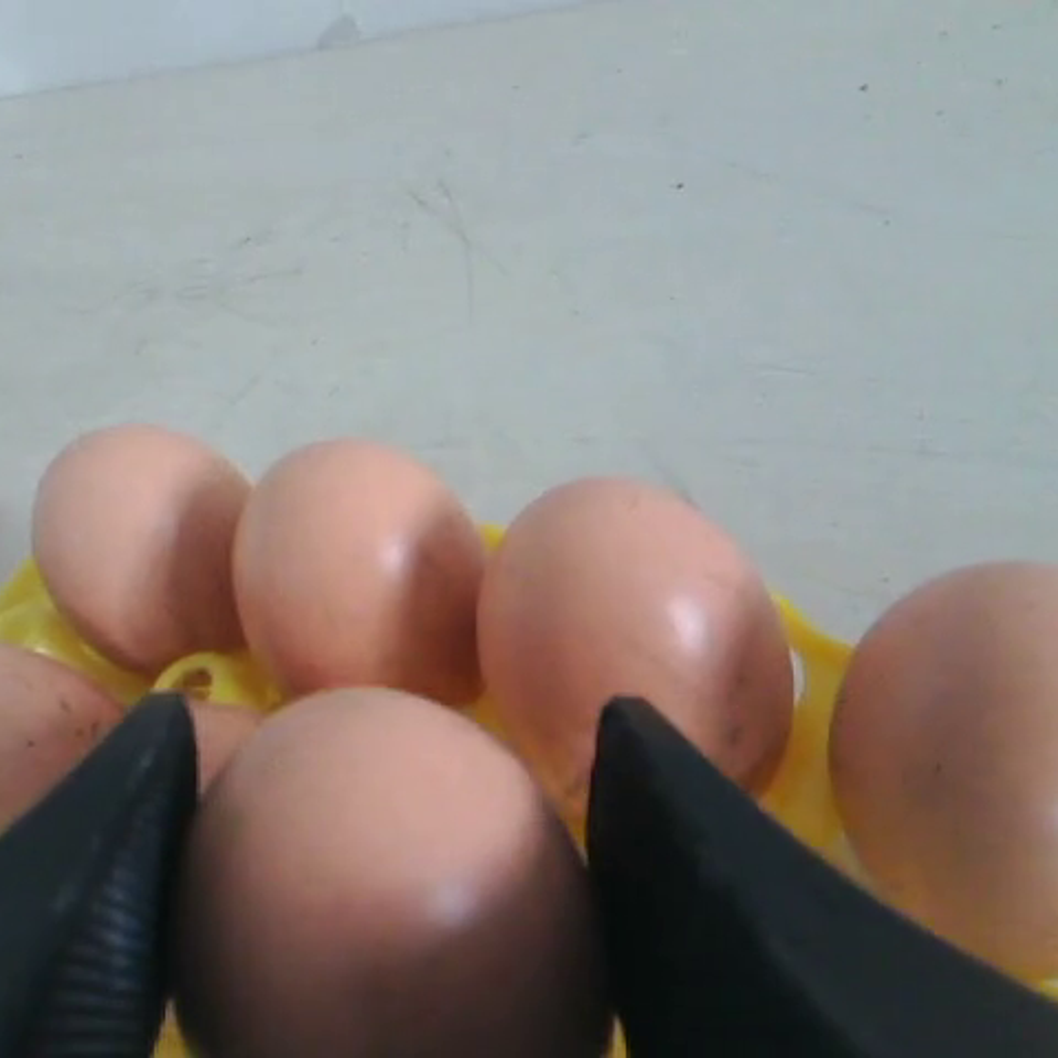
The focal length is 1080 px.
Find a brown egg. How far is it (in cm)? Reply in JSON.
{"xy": [389, 893], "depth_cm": 8.6}
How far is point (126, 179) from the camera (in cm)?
43.2
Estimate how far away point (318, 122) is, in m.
0.407
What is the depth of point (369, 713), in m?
0.102
